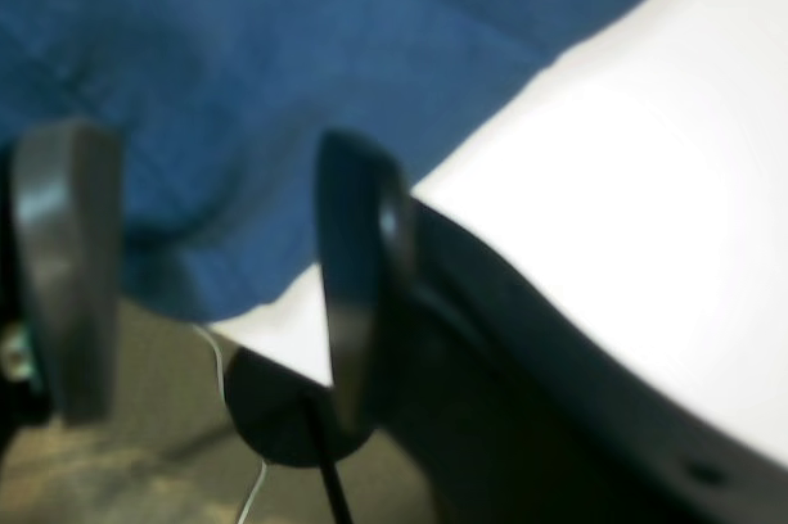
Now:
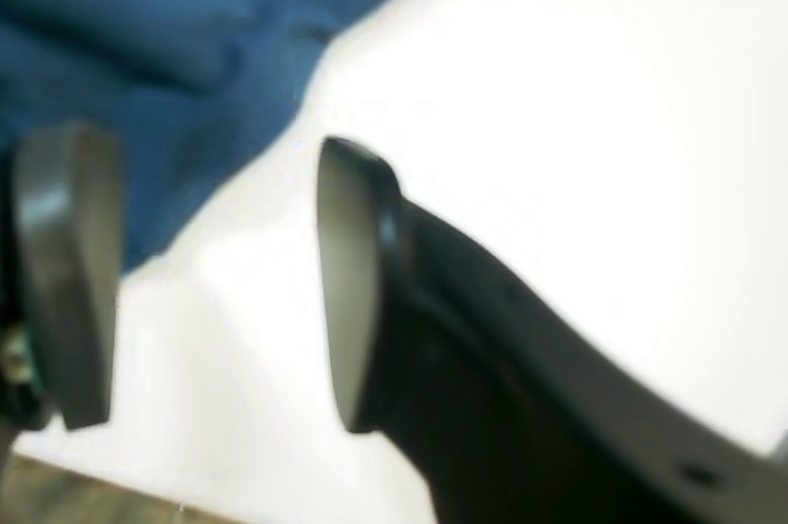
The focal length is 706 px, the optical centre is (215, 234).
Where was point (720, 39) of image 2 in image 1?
out of view
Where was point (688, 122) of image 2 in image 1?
out of view
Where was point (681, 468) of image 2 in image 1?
on the gripper
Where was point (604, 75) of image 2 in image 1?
out of view
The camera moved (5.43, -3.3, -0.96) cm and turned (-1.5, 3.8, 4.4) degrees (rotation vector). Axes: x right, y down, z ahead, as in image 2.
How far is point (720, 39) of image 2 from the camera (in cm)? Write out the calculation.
Same point in image 1: out of view, so can't triangulate
Depth ≈ 15.6 cm
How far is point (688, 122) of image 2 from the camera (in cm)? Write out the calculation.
Same point in image 1: out of view, so can't triangulate
Depth ≈ 16.2 cm
